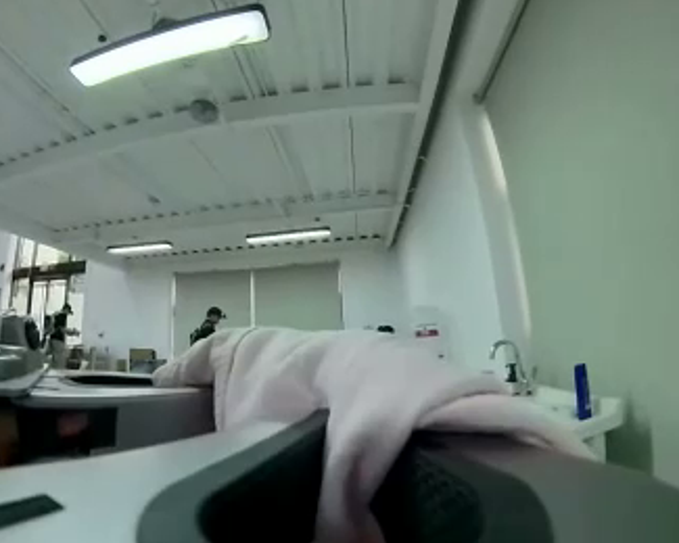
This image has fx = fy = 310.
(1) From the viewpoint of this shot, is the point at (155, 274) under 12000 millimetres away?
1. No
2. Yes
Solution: 2. Yes
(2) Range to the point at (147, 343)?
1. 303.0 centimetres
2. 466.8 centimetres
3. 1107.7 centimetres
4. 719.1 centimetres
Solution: 2. 466.8 centimetres
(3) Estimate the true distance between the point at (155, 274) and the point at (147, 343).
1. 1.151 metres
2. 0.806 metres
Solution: 1. 1.151 metres
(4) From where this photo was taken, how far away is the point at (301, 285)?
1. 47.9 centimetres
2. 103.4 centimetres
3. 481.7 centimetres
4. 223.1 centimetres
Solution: 3. 481.7 centimetres
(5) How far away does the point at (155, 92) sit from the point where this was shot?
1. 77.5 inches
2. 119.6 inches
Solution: 1. 77.5 inches
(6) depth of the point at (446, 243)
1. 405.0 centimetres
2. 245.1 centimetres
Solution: 2. 245.1 centimetres
